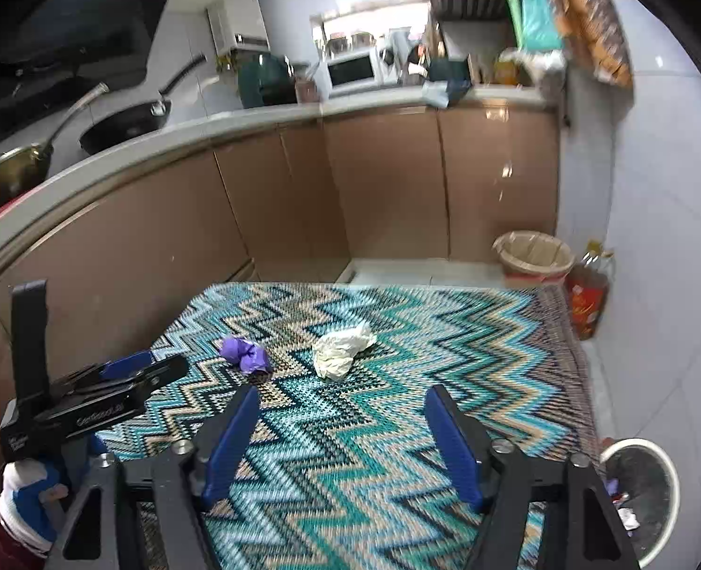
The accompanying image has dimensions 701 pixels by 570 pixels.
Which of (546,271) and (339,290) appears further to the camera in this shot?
(546,271)

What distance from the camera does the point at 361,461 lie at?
0.203 metres

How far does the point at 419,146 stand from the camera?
3.169 ft

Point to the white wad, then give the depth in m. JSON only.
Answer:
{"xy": [342, 349], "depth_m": 0.292}

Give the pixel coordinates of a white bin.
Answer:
[653,495]

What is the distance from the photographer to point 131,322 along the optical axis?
412 millimetres

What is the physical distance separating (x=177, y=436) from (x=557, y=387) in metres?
0.395

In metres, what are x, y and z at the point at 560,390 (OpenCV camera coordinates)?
(0.200, 0.093, 0.208)

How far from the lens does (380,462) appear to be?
200 millimetres

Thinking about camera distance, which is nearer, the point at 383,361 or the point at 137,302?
the point at 383,361

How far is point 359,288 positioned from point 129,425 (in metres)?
0.371

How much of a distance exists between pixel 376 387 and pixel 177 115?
1.373 m

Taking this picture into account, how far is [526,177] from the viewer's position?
86.9cm

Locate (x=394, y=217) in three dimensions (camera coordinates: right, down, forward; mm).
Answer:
(179, -281, 1164)

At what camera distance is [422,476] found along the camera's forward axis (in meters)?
0.182

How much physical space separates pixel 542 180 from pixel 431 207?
0.462m

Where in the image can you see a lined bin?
(533,260)

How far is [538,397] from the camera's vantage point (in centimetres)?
21.0

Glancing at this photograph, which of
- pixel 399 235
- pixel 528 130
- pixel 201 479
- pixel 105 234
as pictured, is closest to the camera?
pixel 201 479

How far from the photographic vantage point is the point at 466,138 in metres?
0.883

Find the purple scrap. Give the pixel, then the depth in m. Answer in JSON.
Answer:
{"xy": [246, 356], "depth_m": 0.306}

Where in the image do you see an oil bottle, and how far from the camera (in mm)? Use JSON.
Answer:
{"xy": [589, 297], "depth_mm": 695}
